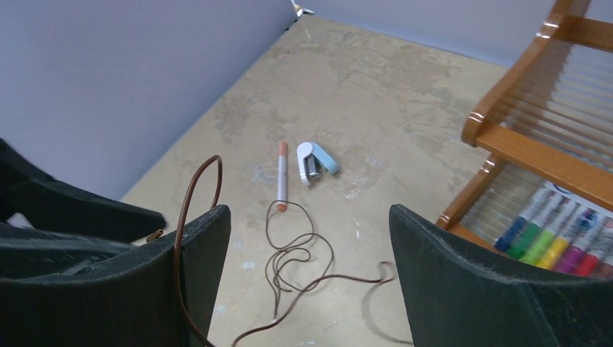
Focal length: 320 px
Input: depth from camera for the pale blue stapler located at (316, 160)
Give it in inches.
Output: 18.6
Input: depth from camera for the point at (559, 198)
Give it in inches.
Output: 12.4
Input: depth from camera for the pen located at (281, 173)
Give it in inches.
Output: 19.3
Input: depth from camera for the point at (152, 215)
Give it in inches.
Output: 9.3
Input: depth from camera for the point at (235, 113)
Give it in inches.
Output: 24.3
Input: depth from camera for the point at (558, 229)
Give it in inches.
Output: 11.9
